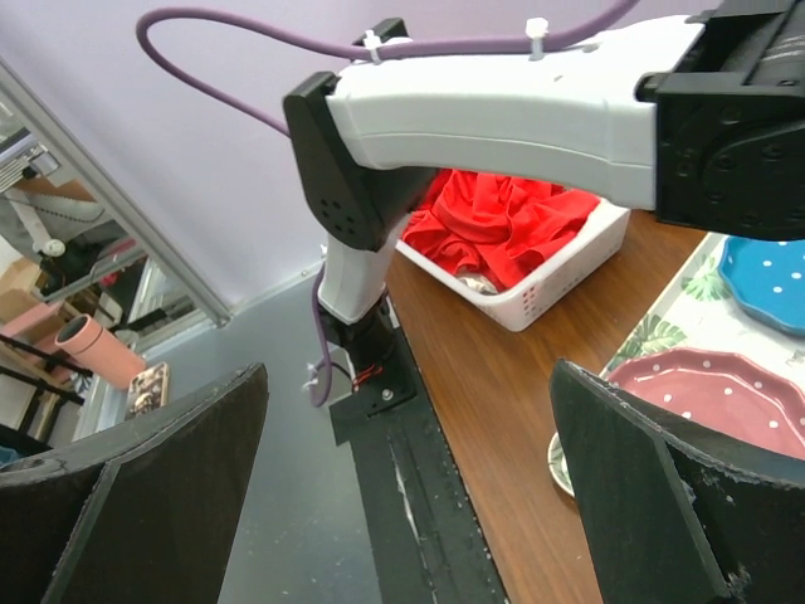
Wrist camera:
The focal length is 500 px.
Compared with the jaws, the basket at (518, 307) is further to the right in the image.
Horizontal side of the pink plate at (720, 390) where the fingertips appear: left
